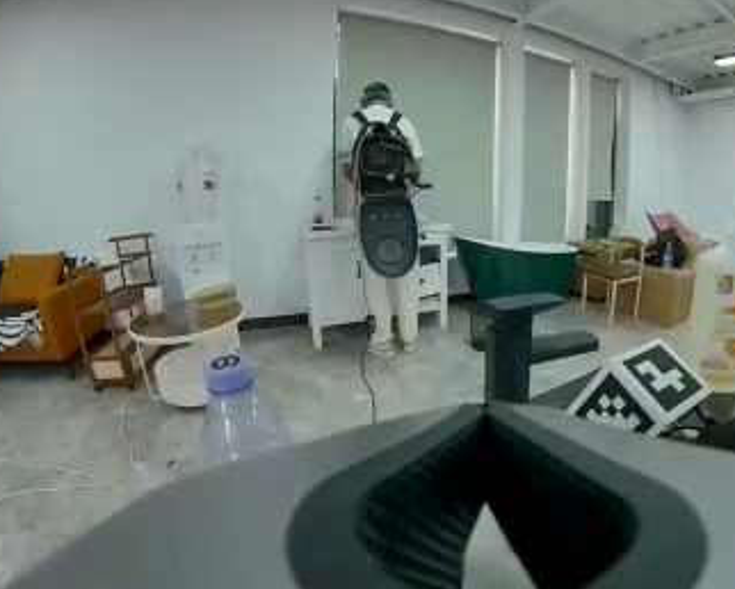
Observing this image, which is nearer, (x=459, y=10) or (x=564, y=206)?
(x=459, y=10)

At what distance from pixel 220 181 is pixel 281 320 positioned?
1.128 m

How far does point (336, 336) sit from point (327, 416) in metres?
0.887

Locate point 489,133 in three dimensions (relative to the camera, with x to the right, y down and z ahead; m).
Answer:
(1.073, -1.494, 2.814)

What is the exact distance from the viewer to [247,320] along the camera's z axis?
9.032 ft

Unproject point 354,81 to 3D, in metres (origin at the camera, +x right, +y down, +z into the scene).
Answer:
(-0.182, -1.661, 2.467)

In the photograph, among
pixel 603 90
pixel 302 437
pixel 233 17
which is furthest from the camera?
pixel 603 90

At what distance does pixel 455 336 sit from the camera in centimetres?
242.4

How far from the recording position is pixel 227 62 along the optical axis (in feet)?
7.272

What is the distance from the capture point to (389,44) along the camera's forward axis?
95.25 inches

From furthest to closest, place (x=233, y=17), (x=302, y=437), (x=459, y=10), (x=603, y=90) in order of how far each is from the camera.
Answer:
1. (x=603, y=90)
2. (x=459, y=10)
3. (x=233, y=17)
4. (x=302, y=437)

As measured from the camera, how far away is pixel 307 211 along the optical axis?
104.10 inches

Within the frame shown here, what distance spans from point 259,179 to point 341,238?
82.7 cm

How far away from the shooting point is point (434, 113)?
104.88 inches

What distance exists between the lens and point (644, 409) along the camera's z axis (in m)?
0.196

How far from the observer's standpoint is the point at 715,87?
2414mm

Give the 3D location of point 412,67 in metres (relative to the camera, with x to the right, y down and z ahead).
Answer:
(0.276, -1.892, 2.512)

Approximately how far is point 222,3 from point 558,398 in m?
3.106

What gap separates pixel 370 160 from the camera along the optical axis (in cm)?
177.6

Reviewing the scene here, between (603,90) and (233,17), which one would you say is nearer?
(233,17)

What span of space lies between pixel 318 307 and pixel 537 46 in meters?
3.150

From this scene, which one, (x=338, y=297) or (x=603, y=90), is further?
(x=603, y=90)

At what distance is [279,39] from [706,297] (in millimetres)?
2939
